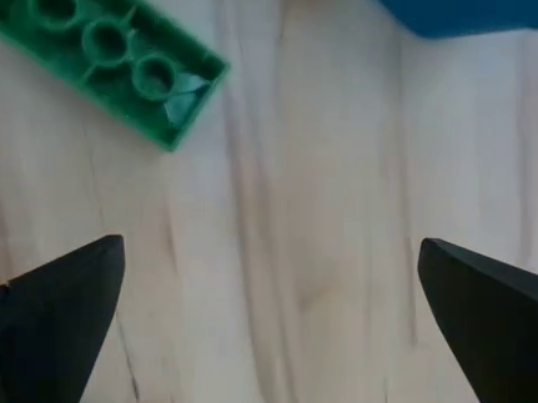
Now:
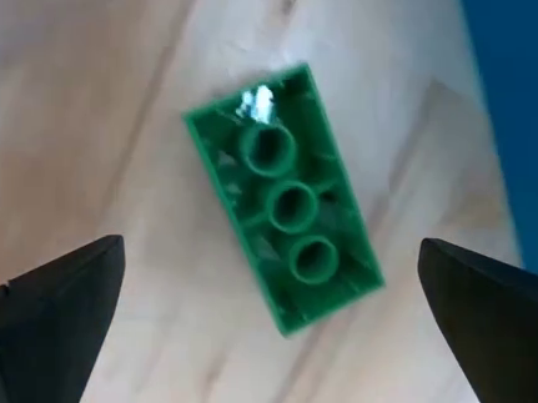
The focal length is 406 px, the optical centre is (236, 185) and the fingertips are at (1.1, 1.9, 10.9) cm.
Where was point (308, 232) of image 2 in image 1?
[137, 56]
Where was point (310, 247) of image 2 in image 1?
[148, 67]
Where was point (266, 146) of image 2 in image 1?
[61, 2]
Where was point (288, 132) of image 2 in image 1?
out of view
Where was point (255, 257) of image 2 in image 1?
[104, 96]
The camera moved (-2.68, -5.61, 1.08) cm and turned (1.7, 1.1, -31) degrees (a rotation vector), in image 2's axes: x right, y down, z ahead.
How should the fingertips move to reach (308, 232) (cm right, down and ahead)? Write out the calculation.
In image 1: (137, 56)
Lens distortion: small
Without the rotation = (137, 56) rotated by (-1.7, -1.1, 31) degrees = (207, 34)
Disparity in y = 34 - 232 = -198 px
Pixels from centre = 34 - 185 = -151 px
Depth = (focal length × move down - pixels from centre × move ahead) / disparity = (406 × (-5.61) - (-151) × 1.08) / (-198) = (-2277.66 - (-163.08)) / (-198) = -2114.58 / (-198) = 10.7 cm
Right of the camera = (x - centre x) × depth / focal length = (308 - 236) × 10.7 / 406 = 1.9 cm
Down from the camera = (y - centre y) × depth / focal length = (232 - 185) × 10.7 / 406 = 1.2 cm
Offset = (right, down, depth) - fingertips = (1.9, 1.2, 10.7) - (1.1, 1.9, 10.9) = (0.8, -0.7, -0.2) cm
Between the fingers? yes
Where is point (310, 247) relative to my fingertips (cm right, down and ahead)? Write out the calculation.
In image 1: (148, 67)
Lens distortion: small
Without the rotation = (148, 67) rotated by (-1.7, -1.1, 31) degrees = (211, 49)
Disparity in y = 49 - 247 = -198 px
Pixels from centre = 49 - 185 = -136 px
Depth = (focal length × move down - pixels from centre × move ahead) / disparity = (406 × (-5.61) - (-136) × 1.08) / (-198) = (-2277.66 - (-146.88)) / (-198) = -2130.78 / (-198) = 10.8 cm
Right of the camera = (x - centre x) × depth / focal length = (310 - 236) × 10.8 / 406 = 2.0 cm
Down from the camera = (y - centre y) × depth / focal length = (247 - 185) × 10.8 / 406 = 1.6 cm
Offset = (right, down, depth) - fingertips = (2.0, 1.6, 10.8) - (1.1, 1.9, 10.9) = (0.9, -0.3, -0.1) cm
Between the fingers? yes
